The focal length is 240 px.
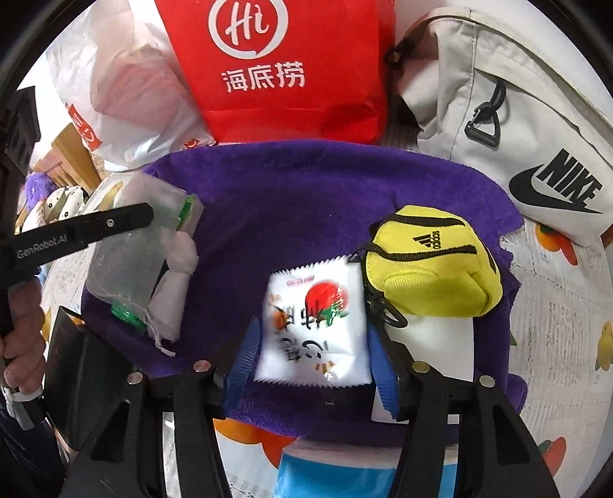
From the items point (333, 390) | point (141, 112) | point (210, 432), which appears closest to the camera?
point (210, 432)

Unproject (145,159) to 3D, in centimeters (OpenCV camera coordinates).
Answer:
(-23.8, -14.5, 25.4)

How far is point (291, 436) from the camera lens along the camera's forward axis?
0.094m

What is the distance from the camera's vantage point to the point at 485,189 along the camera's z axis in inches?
5.98

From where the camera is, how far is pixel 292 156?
0.664 ft

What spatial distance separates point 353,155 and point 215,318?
173 mm

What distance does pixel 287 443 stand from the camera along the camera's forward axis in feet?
0.388

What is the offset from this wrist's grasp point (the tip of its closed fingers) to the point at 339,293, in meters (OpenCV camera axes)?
(0.012, -0.021, -0.019)

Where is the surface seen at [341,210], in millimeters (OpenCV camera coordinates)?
(25, -42, 192)

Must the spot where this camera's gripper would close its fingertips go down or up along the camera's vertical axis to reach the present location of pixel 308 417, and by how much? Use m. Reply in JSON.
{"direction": "down", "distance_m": 0.044}

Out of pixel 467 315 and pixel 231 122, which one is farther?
pixel 231 122

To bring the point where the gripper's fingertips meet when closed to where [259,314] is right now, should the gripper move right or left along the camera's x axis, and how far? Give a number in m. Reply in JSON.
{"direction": "left", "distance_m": 0.037}

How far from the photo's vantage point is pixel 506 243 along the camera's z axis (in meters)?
0.166

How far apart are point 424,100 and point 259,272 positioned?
215 mm

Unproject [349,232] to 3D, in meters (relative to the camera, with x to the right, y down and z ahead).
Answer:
(0.030, -0.022, 0.181)

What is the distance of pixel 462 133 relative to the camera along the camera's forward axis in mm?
152

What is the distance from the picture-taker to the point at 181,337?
0.152 metres

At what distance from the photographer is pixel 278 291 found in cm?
12.4

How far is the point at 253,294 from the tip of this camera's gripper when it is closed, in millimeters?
57

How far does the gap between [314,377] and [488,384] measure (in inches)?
3.03

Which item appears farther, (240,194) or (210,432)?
(240,194)

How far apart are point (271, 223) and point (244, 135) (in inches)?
5.89

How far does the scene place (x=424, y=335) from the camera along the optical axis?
0.103 m

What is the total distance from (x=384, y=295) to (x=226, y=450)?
0.150 metres

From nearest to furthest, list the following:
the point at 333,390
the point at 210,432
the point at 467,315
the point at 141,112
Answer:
the point at 210,432 → the point at 467,315 → the point at 333,390 → the point at 141,112

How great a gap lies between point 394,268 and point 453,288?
29 millimetres

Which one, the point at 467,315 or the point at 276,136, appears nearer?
the point at 467,315
